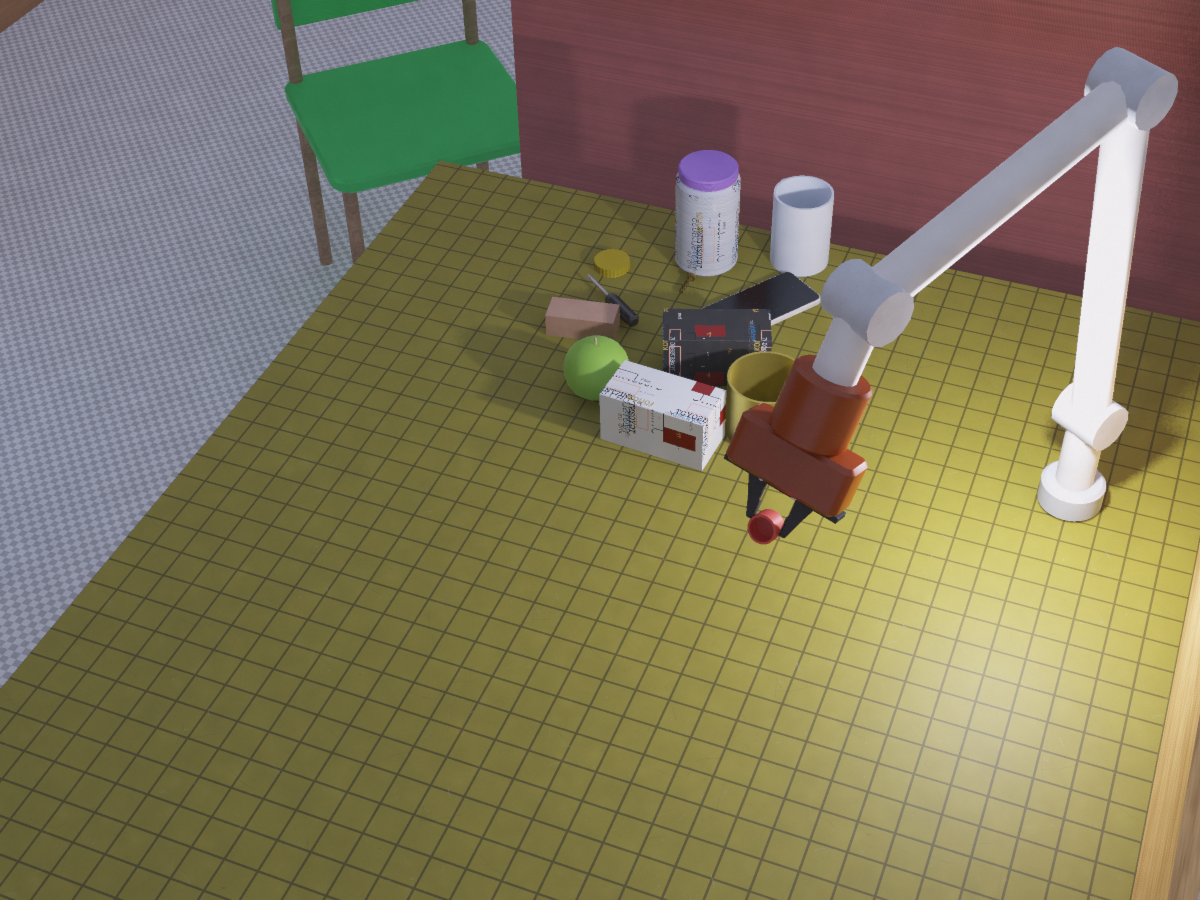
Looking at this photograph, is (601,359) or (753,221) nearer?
(601,359)

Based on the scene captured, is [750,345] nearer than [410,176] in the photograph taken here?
Yes

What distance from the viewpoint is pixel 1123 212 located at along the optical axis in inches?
60.14

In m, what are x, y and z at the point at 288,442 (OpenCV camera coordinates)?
(-0.365, -0.009, 1.944)

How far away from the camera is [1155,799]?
1.502 m

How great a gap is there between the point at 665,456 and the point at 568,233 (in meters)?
0.460

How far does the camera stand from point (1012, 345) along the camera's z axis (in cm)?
204.4

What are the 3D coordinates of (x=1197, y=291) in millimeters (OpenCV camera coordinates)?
(854, -227, 2376)

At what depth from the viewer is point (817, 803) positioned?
156.4 cm

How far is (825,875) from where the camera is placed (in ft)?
4.946

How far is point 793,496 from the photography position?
1.448 meters

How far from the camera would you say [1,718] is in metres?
1.658

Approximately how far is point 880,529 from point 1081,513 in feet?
0.716

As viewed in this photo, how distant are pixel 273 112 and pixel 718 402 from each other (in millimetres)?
2609

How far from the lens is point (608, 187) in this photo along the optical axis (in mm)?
2658

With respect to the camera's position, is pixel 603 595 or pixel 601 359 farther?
pixel 601 359

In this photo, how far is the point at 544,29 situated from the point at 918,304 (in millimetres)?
774
